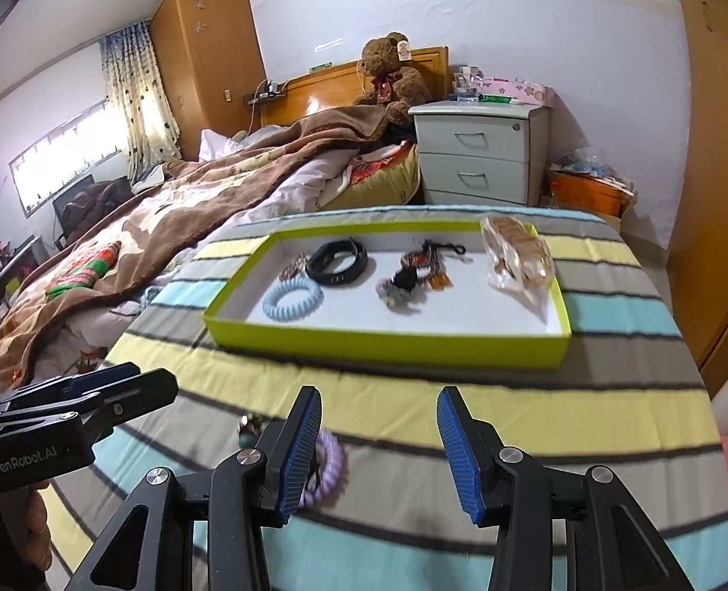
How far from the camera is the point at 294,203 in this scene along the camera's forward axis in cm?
73.4

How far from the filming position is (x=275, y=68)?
69.64 inches

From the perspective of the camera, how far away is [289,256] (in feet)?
1.166

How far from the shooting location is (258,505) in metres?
0.060

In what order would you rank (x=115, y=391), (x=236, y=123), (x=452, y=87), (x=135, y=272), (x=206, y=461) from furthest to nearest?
(x=236, y=123)
(x=452, y=87)
(x=135, y=272)
(x=206, y=461)
(x=115, y=391)

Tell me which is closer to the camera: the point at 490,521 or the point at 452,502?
the point at 490,521

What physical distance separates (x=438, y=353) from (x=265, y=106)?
7.611ft

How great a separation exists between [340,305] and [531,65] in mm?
1329

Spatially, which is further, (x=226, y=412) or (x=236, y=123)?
(x=236, y=123)

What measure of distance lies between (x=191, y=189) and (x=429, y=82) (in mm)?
1134

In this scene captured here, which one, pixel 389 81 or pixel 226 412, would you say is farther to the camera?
pixel 389 81

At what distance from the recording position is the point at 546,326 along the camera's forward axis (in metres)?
0.209

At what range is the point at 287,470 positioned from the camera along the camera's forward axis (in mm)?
71

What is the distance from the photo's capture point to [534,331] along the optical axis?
0.208 m

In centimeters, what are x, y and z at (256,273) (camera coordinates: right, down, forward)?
(-11.1, -2.4, 31.7)

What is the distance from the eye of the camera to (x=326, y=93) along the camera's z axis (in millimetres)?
1569

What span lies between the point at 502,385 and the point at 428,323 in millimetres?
75

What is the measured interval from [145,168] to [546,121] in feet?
9.131

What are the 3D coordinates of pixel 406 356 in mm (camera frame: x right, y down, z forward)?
(27, 39, 201)

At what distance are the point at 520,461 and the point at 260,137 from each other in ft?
6.440

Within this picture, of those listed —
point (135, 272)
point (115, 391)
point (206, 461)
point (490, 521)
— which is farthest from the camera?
point (135, 272)

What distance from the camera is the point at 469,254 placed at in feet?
0.978

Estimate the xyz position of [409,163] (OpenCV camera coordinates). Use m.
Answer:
(0.154, -0.460, 1.033)
